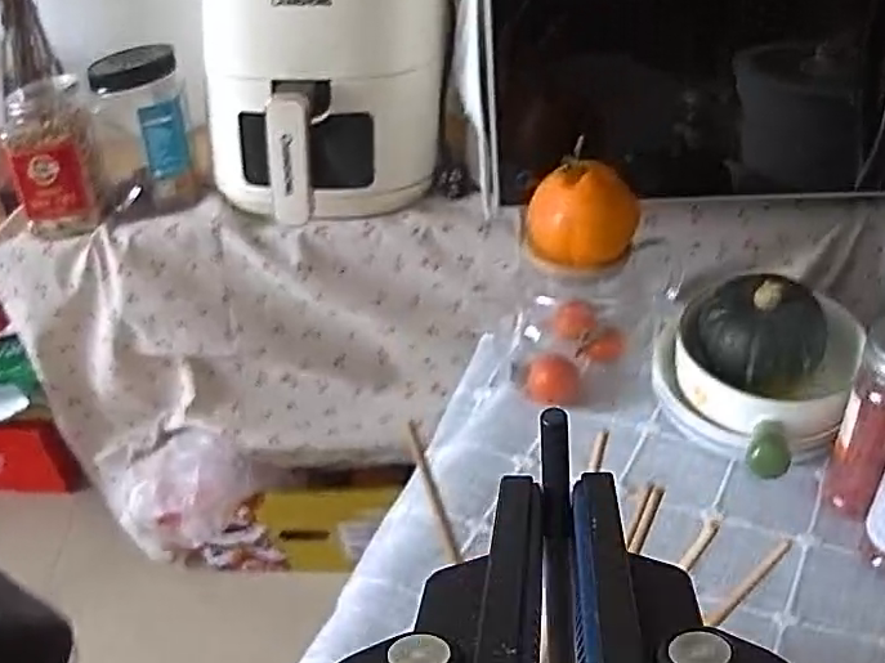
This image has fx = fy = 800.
(1) Panning which way, right or left, would be a mistake if you want the squash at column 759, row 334 centred in the shot?
(A) right
(B) left
Solution: B
(2) If you guide a person facing the camera toward the squash by clock directions, with 12 straight ahead, is it closer to 9 o'clock or 3 o'clock?
(A) 3 o'clock
(B) 9 o'clock
Solution: B
